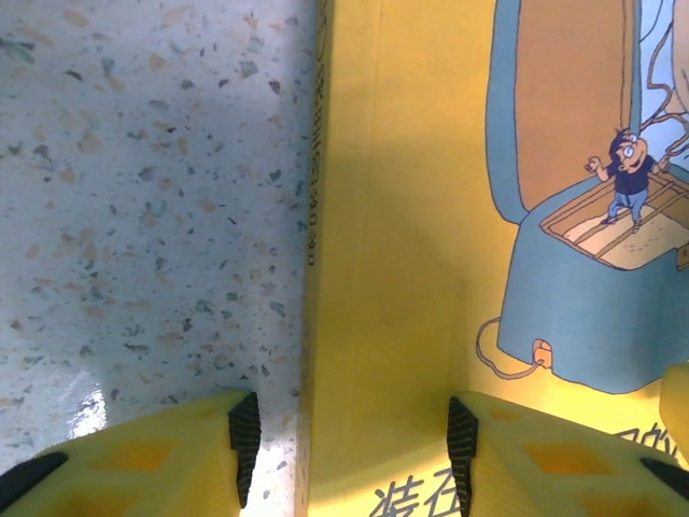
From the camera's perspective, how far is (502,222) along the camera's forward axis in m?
0.09

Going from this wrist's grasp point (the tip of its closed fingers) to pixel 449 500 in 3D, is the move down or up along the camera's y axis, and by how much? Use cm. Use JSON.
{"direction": "down", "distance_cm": 2.3}

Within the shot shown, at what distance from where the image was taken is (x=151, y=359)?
8.4 cm

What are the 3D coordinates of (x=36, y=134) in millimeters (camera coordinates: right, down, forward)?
(-52, -21, 70)

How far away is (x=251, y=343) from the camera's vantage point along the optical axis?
0.292 ft

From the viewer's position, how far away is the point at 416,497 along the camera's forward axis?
9.6 centimetres

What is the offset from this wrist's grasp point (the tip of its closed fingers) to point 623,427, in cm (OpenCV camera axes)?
(7.1, 0.9, 1.4)

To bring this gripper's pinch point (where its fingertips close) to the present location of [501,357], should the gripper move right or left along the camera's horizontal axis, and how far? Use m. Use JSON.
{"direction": "right", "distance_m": 0.033}

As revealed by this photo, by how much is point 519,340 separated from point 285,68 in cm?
7.5

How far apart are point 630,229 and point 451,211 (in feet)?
0.15

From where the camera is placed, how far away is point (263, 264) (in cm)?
8.6

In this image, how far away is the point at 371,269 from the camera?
8.0cm

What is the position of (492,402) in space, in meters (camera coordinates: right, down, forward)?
(0.029, 0.028, 0.082)

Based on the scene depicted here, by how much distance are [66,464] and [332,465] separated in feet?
0.16

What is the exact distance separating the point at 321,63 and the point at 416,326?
53 mm

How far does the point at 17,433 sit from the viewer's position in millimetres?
80

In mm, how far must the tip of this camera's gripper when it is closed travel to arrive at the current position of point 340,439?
8

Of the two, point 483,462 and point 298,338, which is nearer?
point 483,462

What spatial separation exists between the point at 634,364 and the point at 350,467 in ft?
0.25

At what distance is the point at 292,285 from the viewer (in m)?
0.09

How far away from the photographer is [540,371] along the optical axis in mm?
96

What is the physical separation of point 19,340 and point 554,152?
11.0 centimetres

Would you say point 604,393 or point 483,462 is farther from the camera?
point 604,393

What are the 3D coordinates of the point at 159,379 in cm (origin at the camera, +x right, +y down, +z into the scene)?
(-3.8, 2.5, 8.5)

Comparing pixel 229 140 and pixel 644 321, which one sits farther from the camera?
pixel 644 321
